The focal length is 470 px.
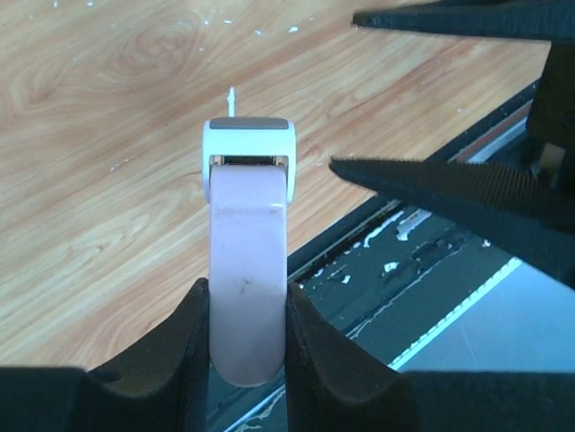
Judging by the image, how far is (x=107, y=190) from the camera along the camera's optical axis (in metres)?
0.274

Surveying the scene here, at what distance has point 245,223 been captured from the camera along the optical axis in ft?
0.422

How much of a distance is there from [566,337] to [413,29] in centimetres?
51.4

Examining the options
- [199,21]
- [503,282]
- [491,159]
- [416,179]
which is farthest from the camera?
[503,282]

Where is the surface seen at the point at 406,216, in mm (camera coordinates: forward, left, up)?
(392, -97, -1)

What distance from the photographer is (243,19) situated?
0.296 metres

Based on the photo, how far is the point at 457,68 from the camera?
0.388 meters

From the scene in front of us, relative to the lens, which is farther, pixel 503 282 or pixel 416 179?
pixel 503 282

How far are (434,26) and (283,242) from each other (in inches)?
2.83

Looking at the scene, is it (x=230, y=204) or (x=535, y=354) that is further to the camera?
(x=535, y=354)

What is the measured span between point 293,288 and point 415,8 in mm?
86

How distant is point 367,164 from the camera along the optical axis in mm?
162

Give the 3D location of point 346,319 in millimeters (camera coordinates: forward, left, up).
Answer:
(381, -47, -84)

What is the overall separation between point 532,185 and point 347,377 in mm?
119

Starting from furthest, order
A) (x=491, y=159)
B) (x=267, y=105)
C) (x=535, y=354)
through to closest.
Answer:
(x=535, y=354) > (x=491, y=159) > (x=267, y=105)

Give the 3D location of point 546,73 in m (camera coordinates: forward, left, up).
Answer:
(0.177, -0.094, 0.051)

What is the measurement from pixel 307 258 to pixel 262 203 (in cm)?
22.8

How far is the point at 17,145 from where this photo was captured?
247mm

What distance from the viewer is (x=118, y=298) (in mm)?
289

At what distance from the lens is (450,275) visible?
0.426m

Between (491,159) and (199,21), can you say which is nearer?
(199,21)

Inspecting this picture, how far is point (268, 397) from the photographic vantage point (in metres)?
0.354

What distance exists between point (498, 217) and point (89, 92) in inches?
8.80
